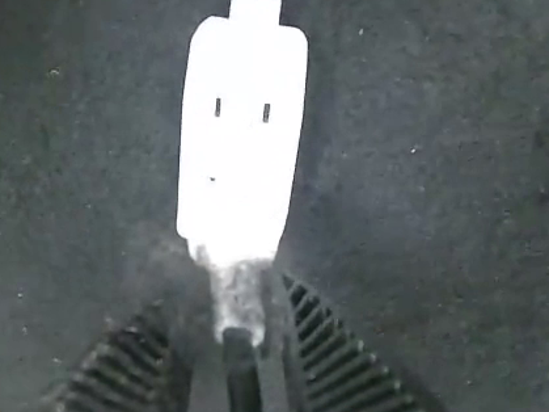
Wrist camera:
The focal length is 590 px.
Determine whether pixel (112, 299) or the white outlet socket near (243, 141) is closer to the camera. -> The white outlet socket near (243, 141)
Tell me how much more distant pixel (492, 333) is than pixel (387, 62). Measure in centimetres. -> Approx. 4.0 cm
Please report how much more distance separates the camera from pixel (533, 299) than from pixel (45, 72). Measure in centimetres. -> Approx. 3.0 cm
